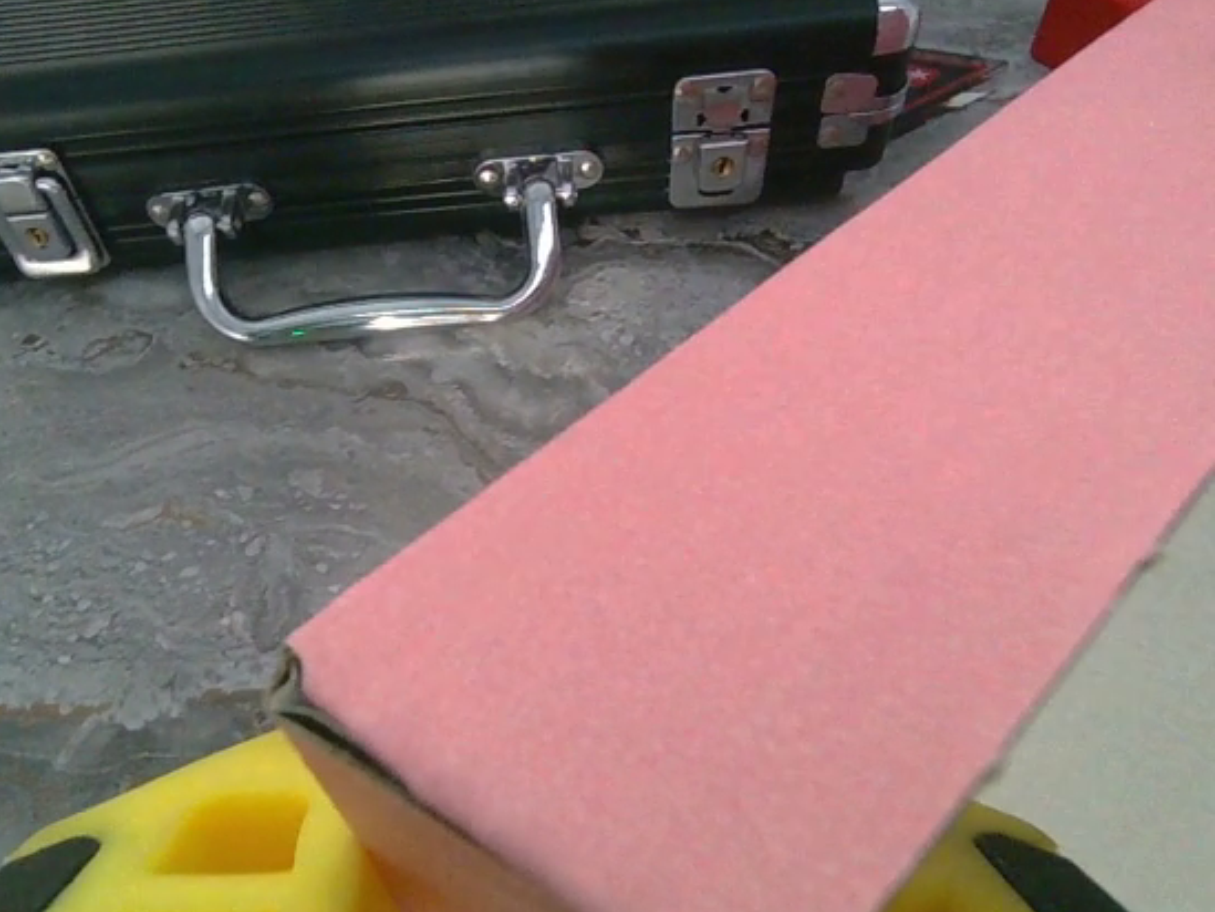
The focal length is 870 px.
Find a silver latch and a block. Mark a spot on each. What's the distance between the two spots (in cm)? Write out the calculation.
Silver latch: at (27, 200), depth ≈ 23.9 cm
Block: at (671, 700), depth ≈ 5.6 cm
Offset across the image ≈ 16.6 cm
Depth offset = 23.9 - 5.6 = 18.3 cm
Total distance = sqrt(offset across the image^2 + depth offset^2) = sqrt(16.6^2 + 18.3^2) = 24.7 cm
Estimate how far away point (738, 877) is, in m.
0.05
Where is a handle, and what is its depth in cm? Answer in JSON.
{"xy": [534, 184], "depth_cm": 23.7}
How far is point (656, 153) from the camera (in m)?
0.24
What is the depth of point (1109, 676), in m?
0.17
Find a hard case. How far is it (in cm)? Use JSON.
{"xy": [144, 78], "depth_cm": 22.9}
